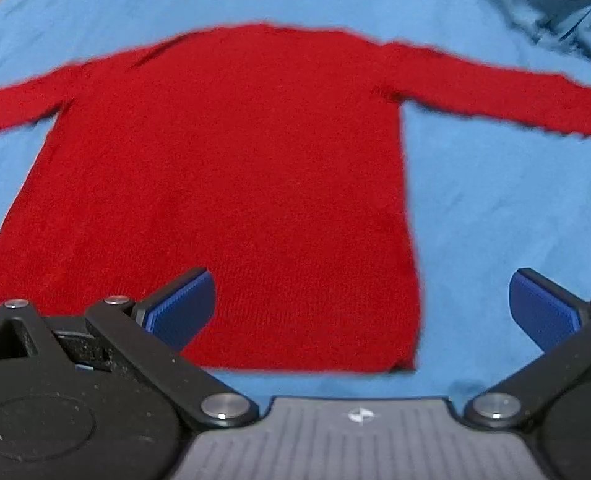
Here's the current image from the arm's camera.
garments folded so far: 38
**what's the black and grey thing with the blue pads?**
a gripper

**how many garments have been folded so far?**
38 garments

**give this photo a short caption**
red top spread out on blue fabric

**Estimate depth: the sweater at pixel (242, 179). In metres, please. Round it.**
Around 0.45 meters.

**Now find how far the surface at (388, 351) is from the sweater at pixel (242, 179). In metres, please. Round it.**
About 0.22 meters apart.

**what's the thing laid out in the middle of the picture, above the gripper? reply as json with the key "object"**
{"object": "long-sleeved top"}

**When you look at this picture and think about how far things are from the camera, which would you say is nearer, the surface at (552, 112) or the surface at (533, 206)?**
The surface at (533, 206) is in front.

